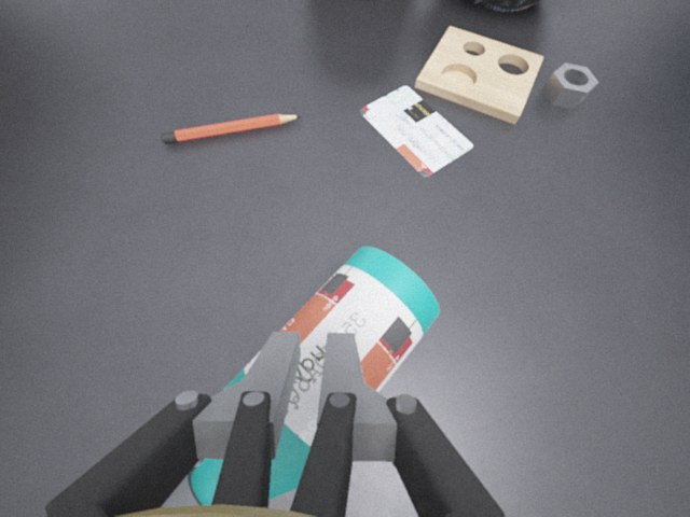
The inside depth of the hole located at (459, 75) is 7 millimetres.
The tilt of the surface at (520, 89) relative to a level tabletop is 0°.
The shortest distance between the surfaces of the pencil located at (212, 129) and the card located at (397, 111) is 50 millimetres.
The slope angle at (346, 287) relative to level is 32°.
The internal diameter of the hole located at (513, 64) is 28 millimetres.
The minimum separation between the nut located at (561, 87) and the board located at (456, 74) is 10 millimetres.
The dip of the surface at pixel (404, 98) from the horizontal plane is 0°.
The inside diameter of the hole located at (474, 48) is 21 millimetres.
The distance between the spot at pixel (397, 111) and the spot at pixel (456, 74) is 74 millimetres.
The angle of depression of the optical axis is 68°.
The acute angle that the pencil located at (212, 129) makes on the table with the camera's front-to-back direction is 74°.
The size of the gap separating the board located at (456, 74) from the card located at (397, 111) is 5 millimetres.
